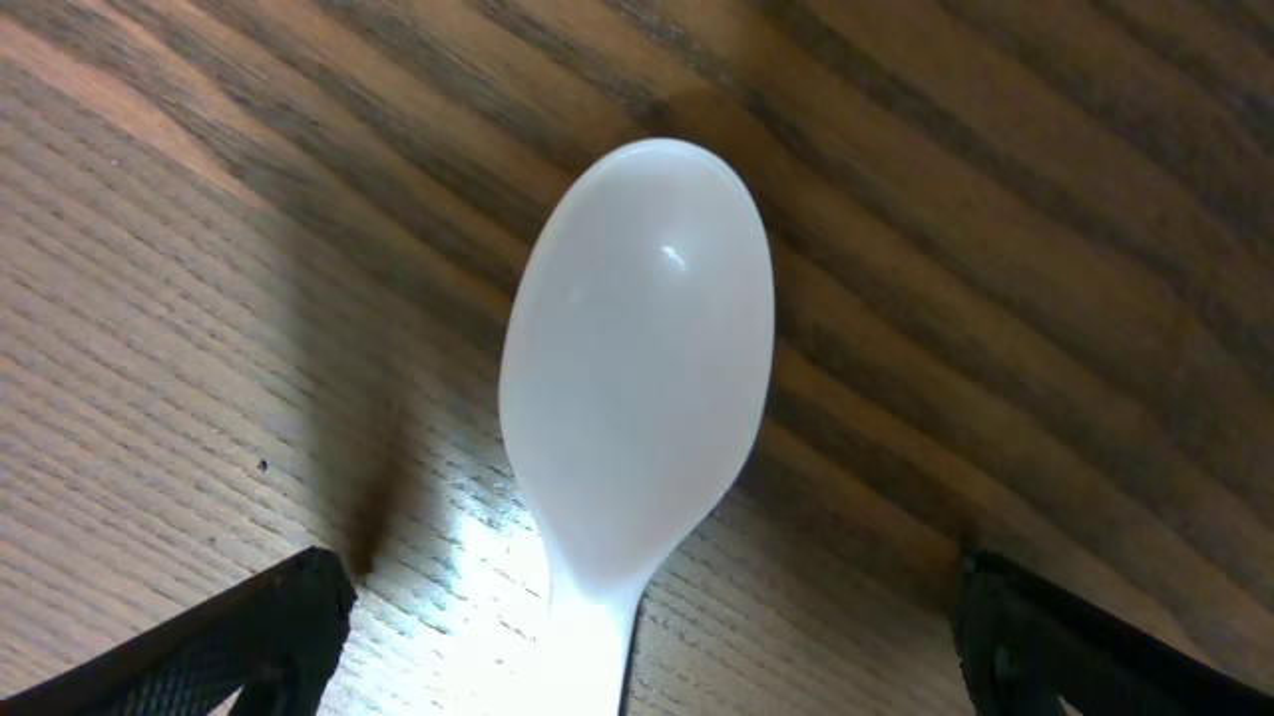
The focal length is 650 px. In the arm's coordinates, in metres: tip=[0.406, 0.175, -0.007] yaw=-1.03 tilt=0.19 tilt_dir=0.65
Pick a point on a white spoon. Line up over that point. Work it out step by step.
White spoon: at (639, 345)
Where the gripper would land: (636, 588)
Error right in the image ≈ 0.001 m
Error up in the image ≈ 0.038 m
Image right, in the arm's axes = (cos(yaw), sin(yaw)) = (cos(-1.03), sin(-1.03)) = (0.515, -0.857)
Image up, in the arm's axes = (-sin(yaw), cos(yaw)) = (0.857, 0.515)
Move = error right × image right + error up × image up = 0.001 × (0.515, -0.857) + 0.038 × (0.857, 0.515) = (0.033, 0.019) m
New position = tip + move = (0.406, 0.175) + (0.033, 0.019) = (0.439, 0.194) m
Length of the move = √(0.033² + 0.019²) = 0.038 m
Already lined up (within 0.02 m)? 0.038 ≥ 0.02, so no
